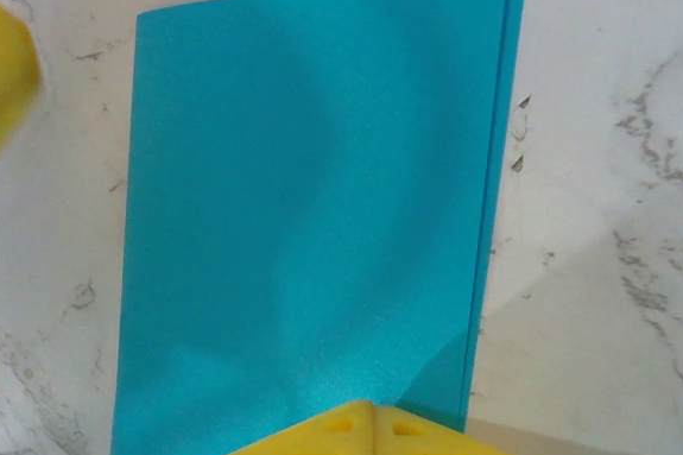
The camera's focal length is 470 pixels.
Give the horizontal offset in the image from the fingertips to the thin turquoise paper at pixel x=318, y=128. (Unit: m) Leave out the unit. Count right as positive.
-0.012
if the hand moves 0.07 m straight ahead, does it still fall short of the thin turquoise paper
No.
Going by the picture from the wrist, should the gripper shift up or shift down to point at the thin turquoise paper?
up
